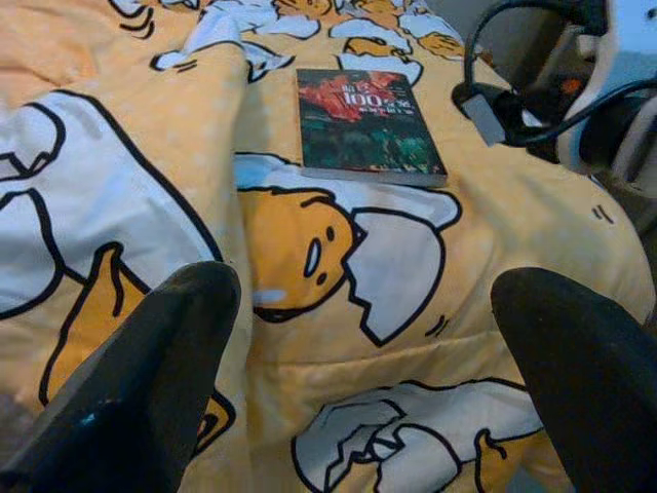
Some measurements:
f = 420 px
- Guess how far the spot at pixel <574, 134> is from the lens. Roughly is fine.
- 10 inches
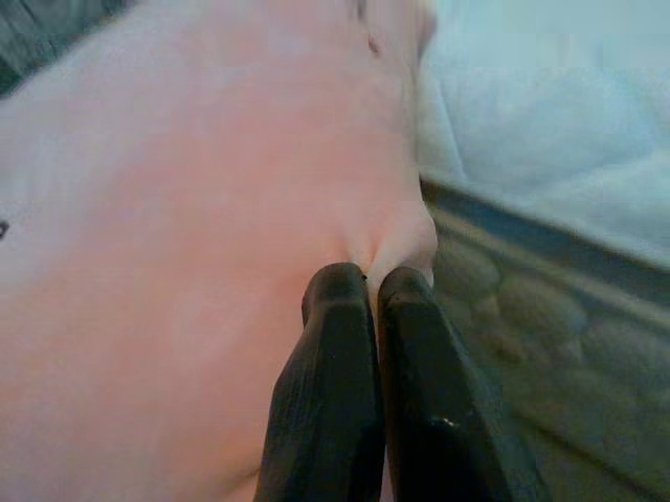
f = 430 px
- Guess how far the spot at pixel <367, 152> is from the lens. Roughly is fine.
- 6 inches
